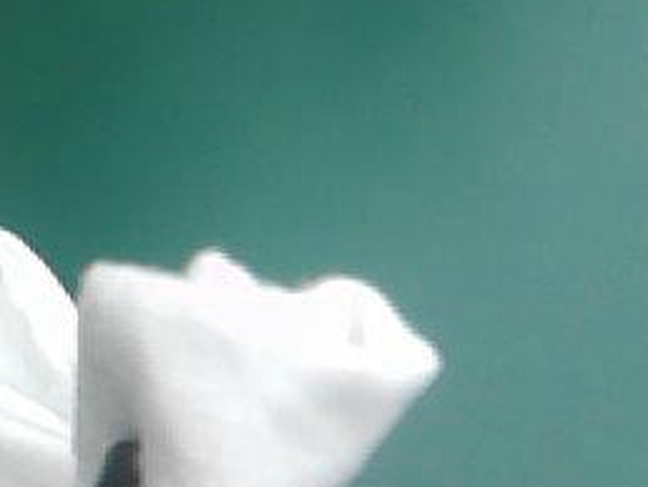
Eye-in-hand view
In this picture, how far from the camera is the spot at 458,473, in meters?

About 0.428 m

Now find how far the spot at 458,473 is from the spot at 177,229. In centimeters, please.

About 13.3 cm

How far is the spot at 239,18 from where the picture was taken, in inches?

About 19.4 in

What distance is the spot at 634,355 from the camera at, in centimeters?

About 44.2 cm

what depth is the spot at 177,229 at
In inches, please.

About 18.2 in

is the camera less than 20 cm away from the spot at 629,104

No

